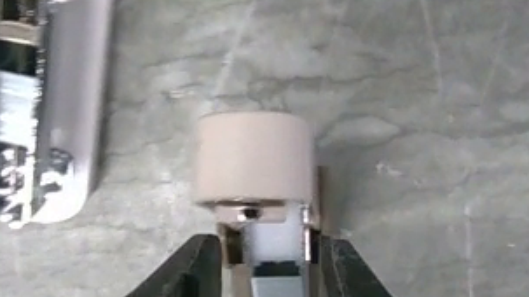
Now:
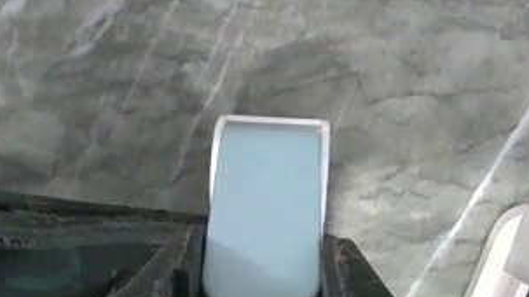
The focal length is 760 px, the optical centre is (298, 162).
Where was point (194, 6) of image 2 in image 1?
out of view
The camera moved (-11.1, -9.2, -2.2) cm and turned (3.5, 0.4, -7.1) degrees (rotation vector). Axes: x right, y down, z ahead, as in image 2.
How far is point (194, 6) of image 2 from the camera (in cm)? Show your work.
Same point in image 1: out of view, so can't triangulate
Estimated depth ≈ 19.5 cm
